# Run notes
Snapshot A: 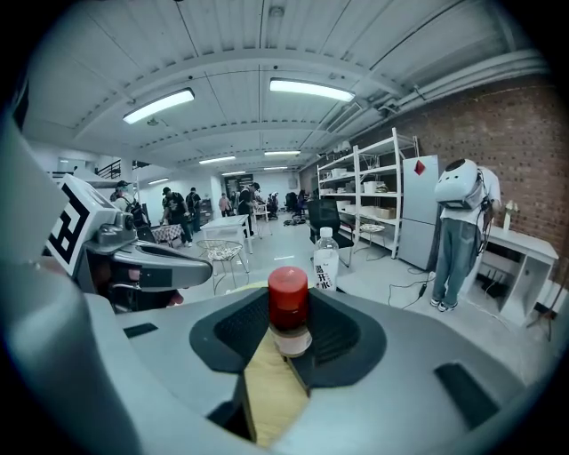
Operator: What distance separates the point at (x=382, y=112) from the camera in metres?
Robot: 1.71 metres.
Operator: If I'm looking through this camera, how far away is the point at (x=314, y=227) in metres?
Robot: 1.67 metres.
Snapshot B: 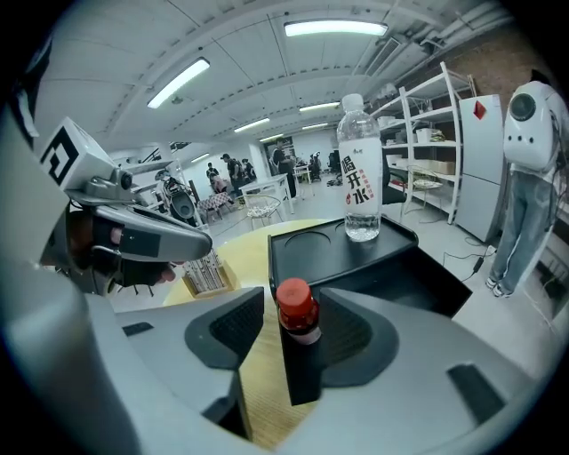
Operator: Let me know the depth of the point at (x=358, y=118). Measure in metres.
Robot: 0.15 metres.
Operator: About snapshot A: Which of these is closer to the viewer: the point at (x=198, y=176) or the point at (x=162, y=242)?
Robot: The point at (x=162, y=242).
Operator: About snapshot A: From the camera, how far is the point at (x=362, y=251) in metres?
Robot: 2.16 metres.
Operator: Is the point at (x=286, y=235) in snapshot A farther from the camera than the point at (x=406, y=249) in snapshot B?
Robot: Yep.
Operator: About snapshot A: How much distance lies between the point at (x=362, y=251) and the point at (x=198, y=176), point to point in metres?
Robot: 6.08 metres.
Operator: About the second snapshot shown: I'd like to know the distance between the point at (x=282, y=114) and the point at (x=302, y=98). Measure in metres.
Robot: 0.94 metres.
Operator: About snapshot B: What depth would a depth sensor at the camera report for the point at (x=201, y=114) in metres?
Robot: 2.56 metres.
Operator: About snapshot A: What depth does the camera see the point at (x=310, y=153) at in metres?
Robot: 4.80 metres.
